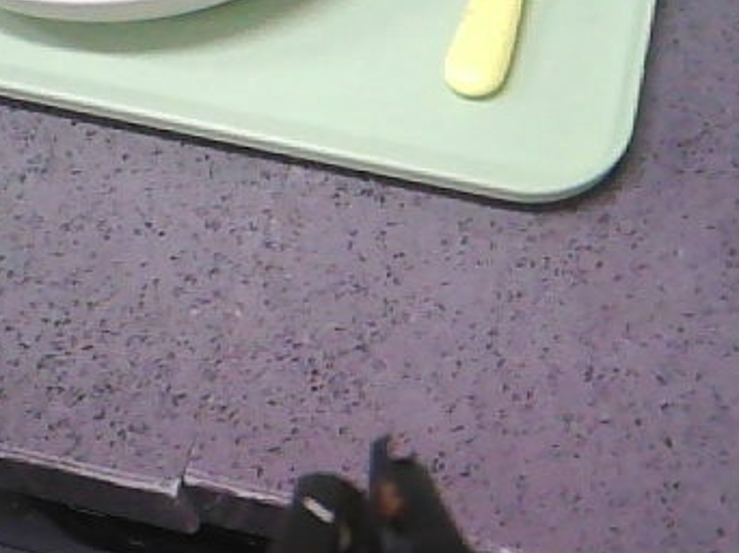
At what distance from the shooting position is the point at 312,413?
0.320 metres

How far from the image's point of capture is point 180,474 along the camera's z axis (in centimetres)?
31.1

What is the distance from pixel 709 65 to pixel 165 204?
0.200 meters

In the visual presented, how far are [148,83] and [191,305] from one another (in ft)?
0.307

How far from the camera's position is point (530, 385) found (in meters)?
0.324

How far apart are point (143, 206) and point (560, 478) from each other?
0.534ft

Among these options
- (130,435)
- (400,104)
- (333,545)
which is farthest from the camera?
(400,104)

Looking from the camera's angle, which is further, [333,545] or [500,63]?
[500,63]

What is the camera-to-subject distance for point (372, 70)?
0.385 m

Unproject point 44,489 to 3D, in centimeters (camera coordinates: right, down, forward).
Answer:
(-10.1, 6.6, 33.0)

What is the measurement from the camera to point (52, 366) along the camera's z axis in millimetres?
329

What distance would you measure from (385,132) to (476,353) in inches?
3.50

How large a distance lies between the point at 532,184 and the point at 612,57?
0.073 meters

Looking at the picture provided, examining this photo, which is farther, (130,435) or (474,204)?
(474,204)

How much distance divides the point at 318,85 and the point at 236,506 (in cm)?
15.4

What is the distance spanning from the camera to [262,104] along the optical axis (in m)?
0.378

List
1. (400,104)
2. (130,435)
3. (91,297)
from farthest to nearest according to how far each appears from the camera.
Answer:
(400,104) > (91,297) > (130,435)

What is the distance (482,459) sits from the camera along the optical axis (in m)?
0.312

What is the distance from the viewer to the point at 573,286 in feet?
1.118

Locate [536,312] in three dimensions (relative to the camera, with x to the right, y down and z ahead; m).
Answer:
(0.053, 0.011, 0.336)

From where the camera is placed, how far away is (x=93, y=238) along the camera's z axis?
13.88 inches

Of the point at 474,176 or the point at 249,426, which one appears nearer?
the point at 249,426

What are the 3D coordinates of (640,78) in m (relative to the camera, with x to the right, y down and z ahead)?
(0.093, -0.068, 0.367)
